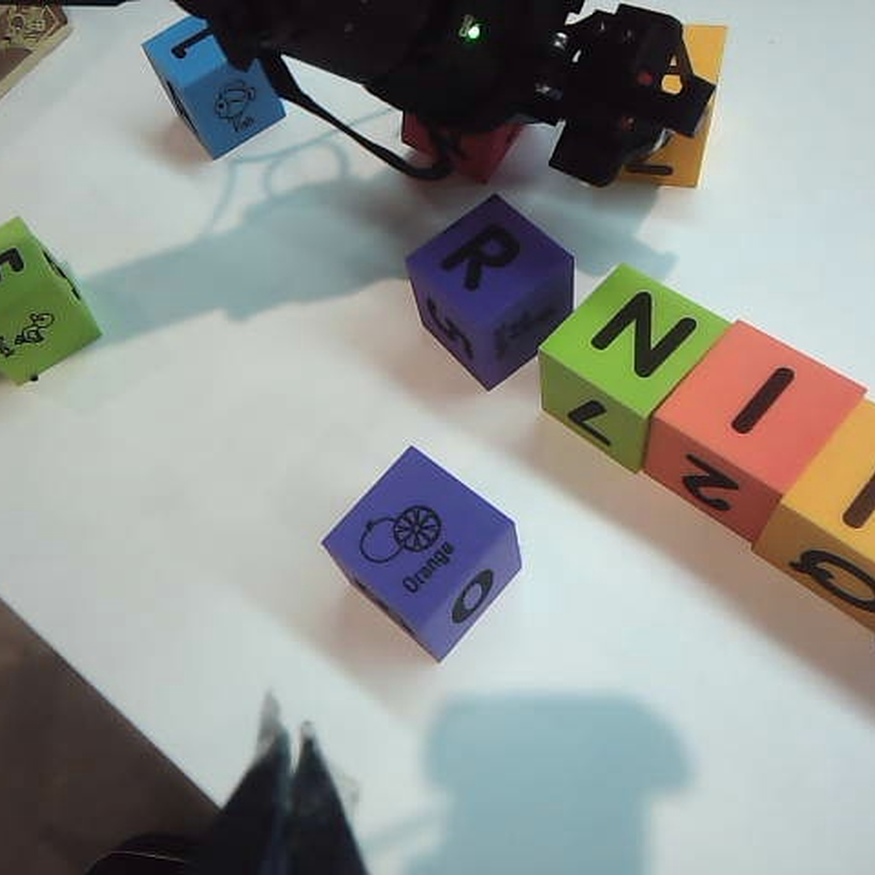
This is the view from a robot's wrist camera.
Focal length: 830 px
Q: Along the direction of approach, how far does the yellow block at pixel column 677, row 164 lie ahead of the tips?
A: 34.5 centimeters in the pointing direction.
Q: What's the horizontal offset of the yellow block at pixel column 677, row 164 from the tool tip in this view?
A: It comes to 14.8 centimeters right.
